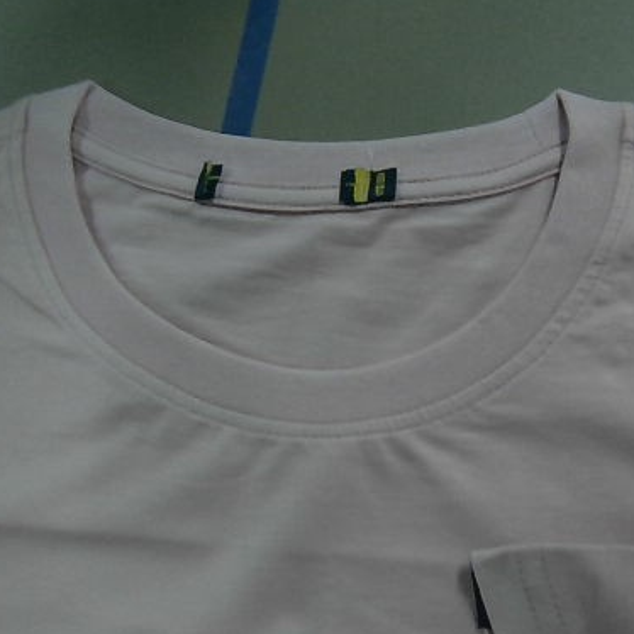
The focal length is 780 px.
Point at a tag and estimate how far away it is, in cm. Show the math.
Location: (365, 185)
Endpoints: (339, 186), (395, 186)
Span in pixels = 395 − 339 = 56 px
Real span ≈ 1.7 cm
Depth = focal length × real span ÷ span in pixels = 780 × 1.7 ÷ 56 = 23.7 cm
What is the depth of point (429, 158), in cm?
24.2
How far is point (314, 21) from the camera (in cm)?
26.0
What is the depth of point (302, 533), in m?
0.219
